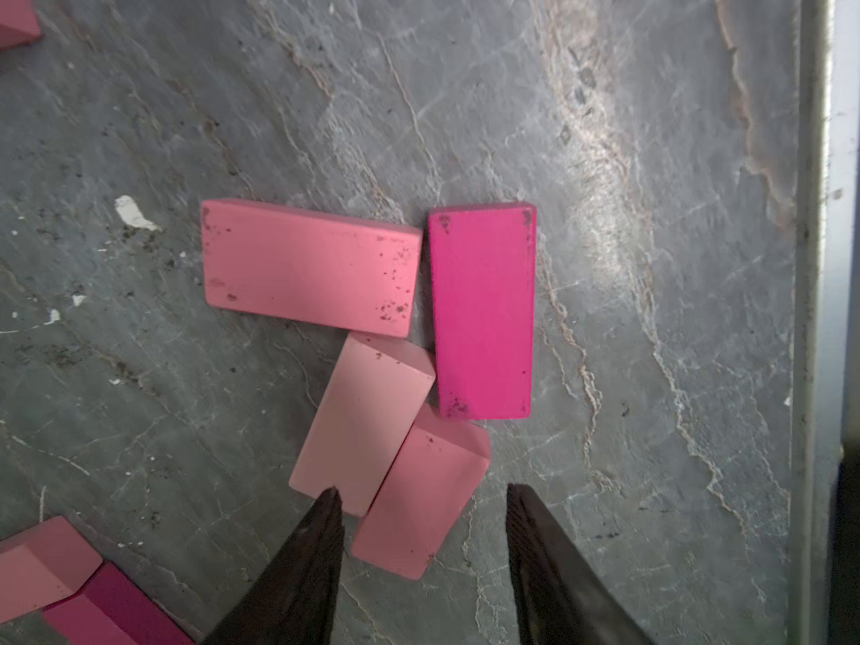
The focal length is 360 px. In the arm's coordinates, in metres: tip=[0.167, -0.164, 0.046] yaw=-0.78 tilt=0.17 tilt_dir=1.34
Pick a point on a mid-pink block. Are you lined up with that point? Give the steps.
Mid-pink block: at (413, 518)
Spot straight below the gripper: (432, 447)
Error right in the picture ≈ -0.007 m
Error up in the picture ≈ -0.030 m
Picture right, in the arm's axes = (cos(yaw), sin(yaw)) = (cos(-0.78), sin(-0.78)) = (0.711, -0.703)
Picture up, in the arm's axes = (-sin(yaw), cos(yaw)) = (0.703, 0.711)
Move = error right * picture right + error up * picture up = -0.007 * (0.711, -0.703) + (-0.030) * (0.703, 0.711) = (-0.026, -0.016) m
Target = tip + move = (0.167, -0.164) + (-0.026, -0.016) = (0.141, -0.180) m
Distance to move = sqrt((-0.026)^2 + (-0.016)^2) = 0.031 m
Lined up (within 0.02 m)? 0.031 >= 0.02, so no
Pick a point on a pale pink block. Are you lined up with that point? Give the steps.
Pale pink block: at (363, 425)
Spot straight below the gripper: (432, 447)
Error right in the picture ≈ -0.023 m
Error up in the picture ≈ 0.006 m
Picture right, in the arm's axes = (cos(yaw), sin(yaw)) = (cos(-0.78), sin(-0.78)) = (0.711, -0.703)
Picture up, in the arm's axes = (-sin(yaw), cos(yaw)) = (0.703, 0.711)
Move = error right * picture right + error up * picture up = -0.023 * (0.711, -0.703) + 0.006 * (0.703, 0.711) = (-0.012, 0.020) m
Target = tip + move = (0.167, -0.164) + (-0.012, 0.020) = (0.155, -0.144) m
Distance to move = sqrt((-0.012)^2 + 0.020^2) = 0.023 m
Lined up (within 0.02 m)? 0.023 >= 0.02, so no
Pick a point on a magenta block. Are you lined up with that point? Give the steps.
Magenta block: at (480, 313)
Spot straight below the gripper: (432, 447)
Error right in the picture ≈ 0.014 m
Error up in the picture ≈ 0.044 m
Picture right, in the arm's axes = (cos(yaw), sin(yaw)) = (cos(-0.78), sin(-0.78)) = (0.711, -0.703)
Picture up, in the arm's axes = (-sin(yaw), cos(yaw)) = (0.703, 0.711)
Move = error right * picture right + error up * picture up = 0.014 * (0.711, -0.703) + 0.044 * (0.703, 0.711) = (0.041, 0.021) m
Target = tip + move = (0.167, -0.164) + (0.041, 0.021) = (0.208, -0.143) m
Distance to move = sqrt(0.041^2 + 0.021^2) = 0.046 m
Lined up (within 0.02 m)? 0.046 >= 0.02, so no
